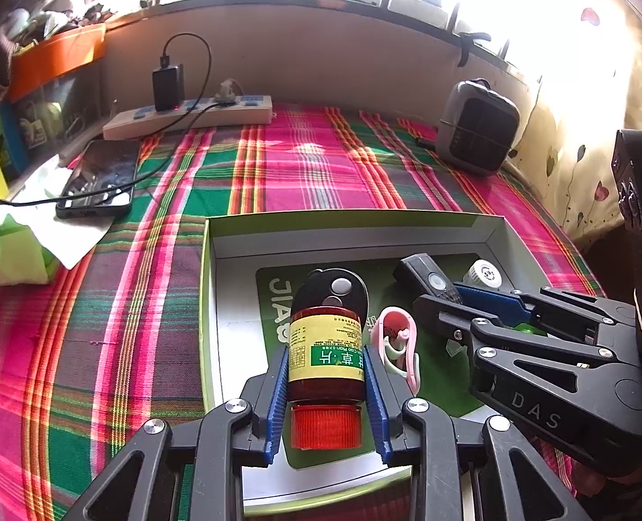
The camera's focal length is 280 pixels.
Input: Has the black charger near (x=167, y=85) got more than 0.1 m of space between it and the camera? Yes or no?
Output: Yes.
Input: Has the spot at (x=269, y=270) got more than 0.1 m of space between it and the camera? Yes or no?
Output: Yes.
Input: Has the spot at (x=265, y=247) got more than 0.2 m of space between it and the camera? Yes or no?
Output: No.
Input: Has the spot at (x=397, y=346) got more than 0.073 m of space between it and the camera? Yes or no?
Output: Yes.
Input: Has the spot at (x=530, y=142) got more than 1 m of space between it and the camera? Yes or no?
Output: No.
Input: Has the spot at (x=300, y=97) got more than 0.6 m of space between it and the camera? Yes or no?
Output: No.
